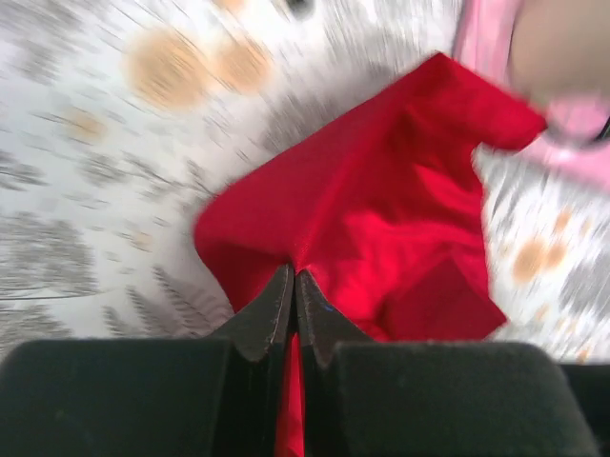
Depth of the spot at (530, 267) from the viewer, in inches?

15.0 in

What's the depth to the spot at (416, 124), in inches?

9.9 in

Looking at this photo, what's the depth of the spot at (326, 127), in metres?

0.226 m

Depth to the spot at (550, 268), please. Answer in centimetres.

39.5 cm

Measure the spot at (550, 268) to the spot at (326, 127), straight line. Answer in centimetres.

32.1 cm

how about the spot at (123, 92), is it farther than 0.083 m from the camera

Yes

